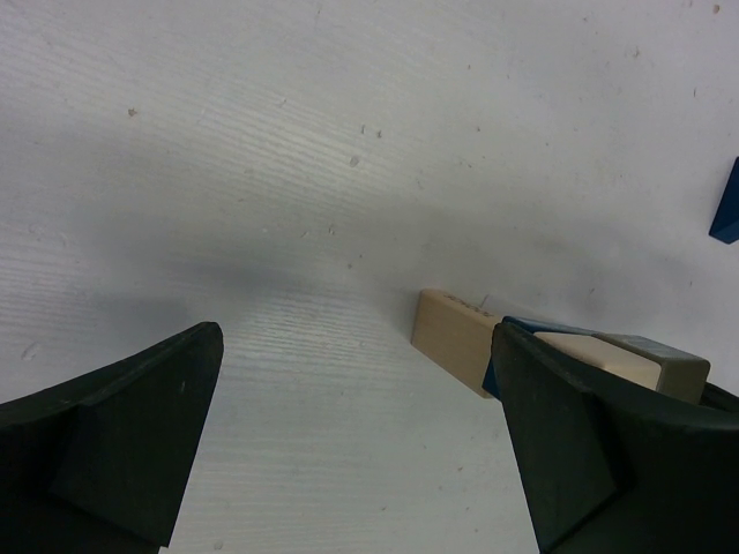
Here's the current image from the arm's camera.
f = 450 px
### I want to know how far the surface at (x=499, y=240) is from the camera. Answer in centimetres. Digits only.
24.3

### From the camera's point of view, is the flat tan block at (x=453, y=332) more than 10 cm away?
Yes

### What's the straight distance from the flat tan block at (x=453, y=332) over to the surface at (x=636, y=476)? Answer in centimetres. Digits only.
13.7

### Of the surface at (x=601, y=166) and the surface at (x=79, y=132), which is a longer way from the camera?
surface at (x=601, y=166)

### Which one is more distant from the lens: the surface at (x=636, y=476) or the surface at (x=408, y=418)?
surface at (x=408, y=418)

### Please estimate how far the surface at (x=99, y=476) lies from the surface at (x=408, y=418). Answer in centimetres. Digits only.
18.0

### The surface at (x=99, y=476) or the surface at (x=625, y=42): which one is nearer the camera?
surface at (x=99, y=476)

